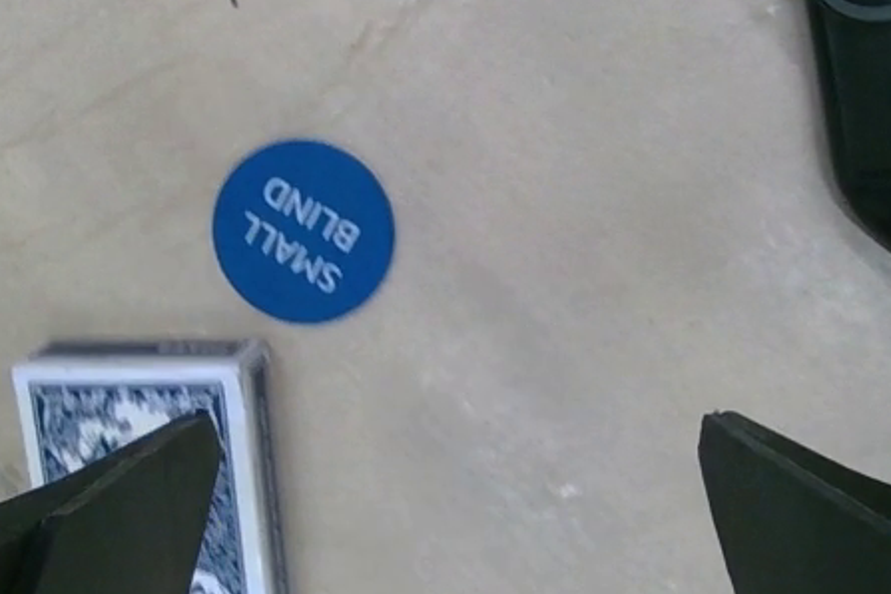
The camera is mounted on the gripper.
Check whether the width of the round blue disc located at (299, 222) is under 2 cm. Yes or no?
no

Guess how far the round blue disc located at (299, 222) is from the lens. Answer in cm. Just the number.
22.7

